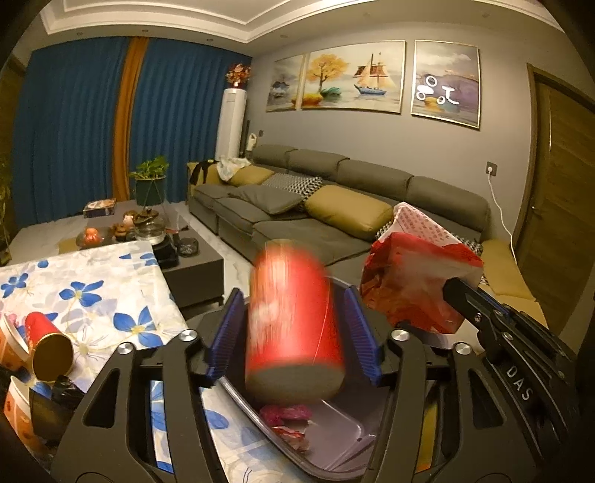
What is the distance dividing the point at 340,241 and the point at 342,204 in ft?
1.085

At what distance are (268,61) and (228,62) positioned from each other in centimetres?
62.0

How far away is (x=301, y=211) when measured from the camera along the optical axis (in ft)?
5.794

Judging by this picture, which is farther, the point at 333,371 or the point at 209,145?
the point at 209,145

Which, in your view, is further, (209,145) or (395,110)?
(209,145)

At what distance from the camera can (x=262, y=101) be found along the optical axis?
8.846 ft

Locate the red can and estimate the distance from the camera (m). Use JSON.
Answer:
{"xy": [293, 323], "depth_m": 0.101}

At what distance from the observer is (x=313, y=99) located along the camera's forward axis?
2111mm

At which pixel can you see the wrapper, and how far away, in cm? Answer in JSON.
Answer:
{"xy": [416, 275], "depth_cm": 13.7}

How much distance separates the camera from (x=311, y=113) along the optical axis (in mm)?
2172

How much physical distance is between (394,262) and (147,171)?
1.301 m

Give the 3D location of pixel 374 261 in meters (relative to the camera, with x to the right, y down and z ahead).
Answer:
(0.052, 0.016, 0.142)

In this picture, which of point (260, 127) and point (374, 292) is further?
point (260, 127)

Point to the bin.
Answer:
(335,457)

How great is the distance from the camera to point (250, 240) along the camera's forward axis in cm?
152.2

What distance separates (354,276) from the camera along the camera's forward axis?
0.943 m

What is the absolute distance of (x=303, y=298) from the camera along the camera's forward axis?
11.2cm

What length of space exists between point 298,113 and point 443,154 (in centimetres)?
162.9

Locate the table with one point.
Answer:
(92,286)

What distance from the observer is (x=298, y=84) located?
220.2cm

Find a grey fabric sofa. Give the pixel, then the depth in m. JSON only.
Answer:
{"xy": [316, 237], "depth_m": 1.348}

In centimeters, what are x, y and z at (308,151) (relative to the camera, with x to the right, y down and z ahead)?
(12.8, -83.8, 212.7)
